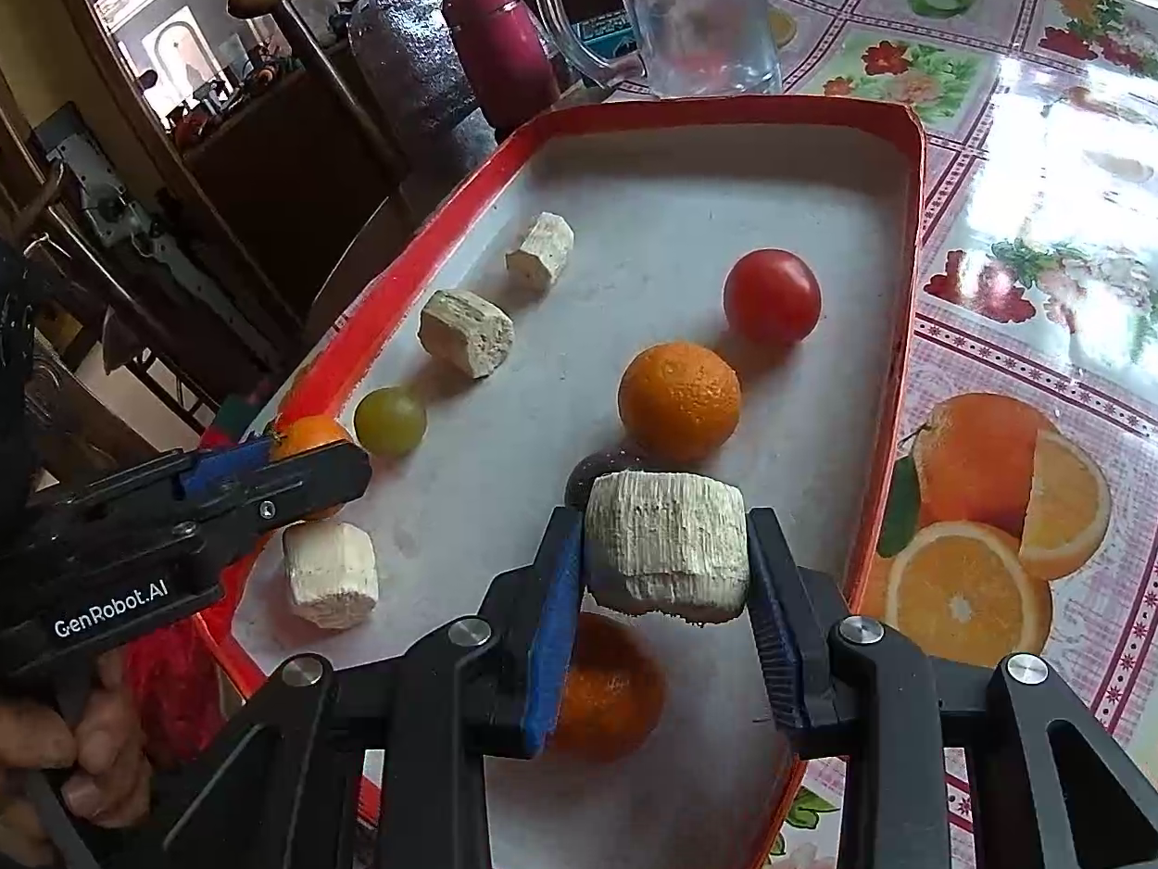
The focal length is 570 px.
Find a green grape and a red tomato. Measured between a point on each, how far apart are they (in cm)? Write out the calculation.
Green grape: pixel (390, 418), depth ≈ 18.6 cm
Red tomato: pixel (771, 296), depth ≈ 17.0 cm
Gap in the image plane ≈ 13.5 cm
Depth gap = 18.6 - 17.0 = 1.6 cm
Distance = √(gap in the image plane² + depth gap²) = √(13.5² + 1.6²) = 13.6 cm
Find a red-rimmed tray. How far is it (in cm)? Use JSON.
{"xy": [652, 844], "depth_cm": 10.2}
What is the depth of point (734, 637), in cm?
13.2
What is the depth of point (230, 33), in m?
0.818
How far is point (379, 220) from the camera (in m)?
0.421
